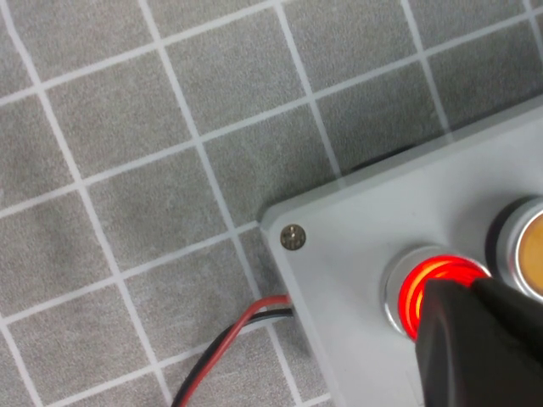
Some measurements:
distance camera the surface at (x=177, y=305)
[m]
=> roughly 0.205 meters
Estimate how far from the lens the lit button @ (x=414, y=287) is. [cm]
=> roughly 12.7 centimeters
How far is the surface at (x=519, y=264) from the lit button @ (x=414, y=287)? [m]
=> roughly 0.030 meters
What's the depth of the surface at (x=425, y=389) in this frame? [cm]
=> roughly 11.2 centimeters
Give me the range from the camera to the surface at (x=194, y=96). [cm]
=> roughly 20.1 centimeters
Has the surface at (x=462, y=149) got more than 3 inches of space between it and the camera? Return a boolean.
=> true
